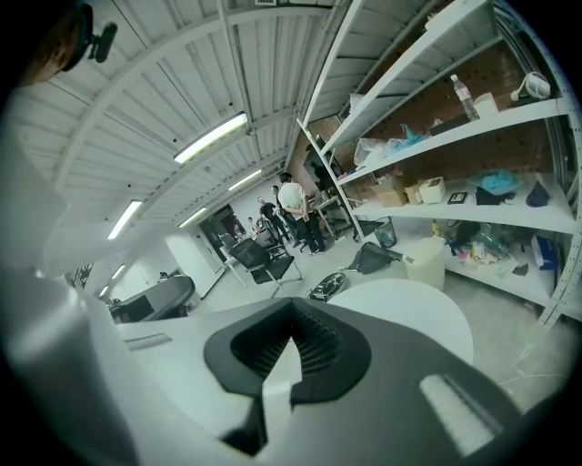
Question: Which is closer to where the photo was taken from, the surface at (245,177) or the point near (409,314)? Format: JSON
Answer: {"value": "point near (409,314)"}

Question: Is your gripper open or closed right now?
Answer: I can't tell for sure, because the dark, ridged part and the pale pointed piece in front of me don't clearly show a pair of jaws.

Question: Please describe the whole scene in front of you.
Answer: I'm looking into a large room with a ribbed white ceiling and long strip lights. White shelves on the right hold a plastic bottle, boxes, bags and other odds and ends, with a pale bin and dark bags on the floor nearby. Further back there are black office chairs and a group of people standing, one in a light shirt and dark trousers.

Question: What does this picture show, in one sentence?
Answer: It's a wide fisheye view of a workshop-like room with a white ceiling, cluttered white shelves on the right, black office chairs and several people standing in the background.

